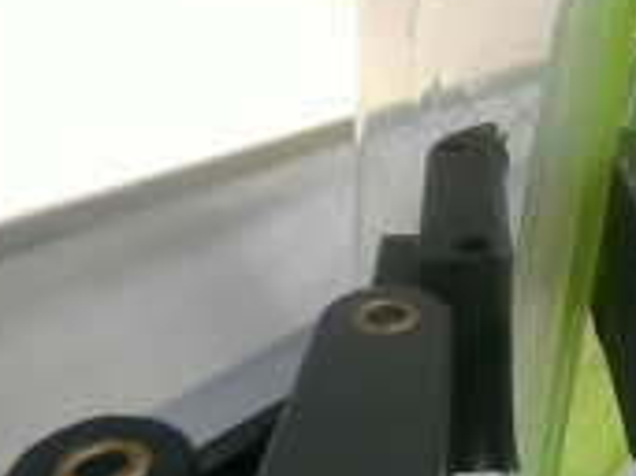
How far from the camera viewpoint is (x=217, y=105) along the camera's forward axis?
0.447 m

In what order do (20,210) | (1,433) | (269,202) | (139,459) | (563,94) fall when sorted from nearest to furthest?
(139,459), (563,94), (1,433), (20,210), (269,202)

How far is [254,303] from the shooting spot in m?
0.394

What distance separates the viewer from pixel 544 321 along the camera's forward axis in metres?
0.104

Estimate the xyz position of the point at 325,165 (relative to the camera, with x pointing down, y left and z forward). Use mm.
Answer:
(-40, -6, 457)

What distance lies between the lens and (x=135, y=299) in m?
0.372

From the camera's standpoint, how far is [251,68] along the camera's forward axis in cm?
47.2

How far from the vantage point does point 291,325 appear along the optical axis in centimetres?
39.5

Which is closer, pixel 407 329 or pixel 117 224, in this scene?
pixel 407 329

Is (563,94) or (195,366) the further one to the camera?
(195,366)

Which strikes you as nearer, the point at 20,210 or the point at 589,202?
the point at 589,202

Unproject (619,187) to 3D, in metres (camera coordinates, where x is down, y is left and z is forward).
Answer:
(-0.006, -0.037, 0.094)

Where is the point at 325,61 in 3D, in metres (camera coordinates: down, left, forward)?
(-0.108, -0.006, 0.501)

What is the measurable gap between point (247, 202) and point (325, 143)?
0.225 ft

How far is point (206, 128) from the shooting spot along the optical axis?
1.430 feet

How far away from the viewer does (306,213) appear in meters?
0.432

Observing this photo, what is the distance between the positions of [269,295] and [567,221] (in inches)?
12.11

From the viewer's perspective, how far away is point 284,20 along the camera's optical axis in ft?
1.656

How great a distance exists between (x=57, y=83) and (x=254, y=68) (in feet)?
0.348

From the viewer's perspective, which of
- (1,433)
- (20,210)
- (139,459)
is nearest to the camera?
(139,459)

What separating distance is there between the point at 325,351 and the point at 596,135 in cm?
4.4

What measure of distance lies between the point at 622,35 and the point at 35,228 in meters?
0.320
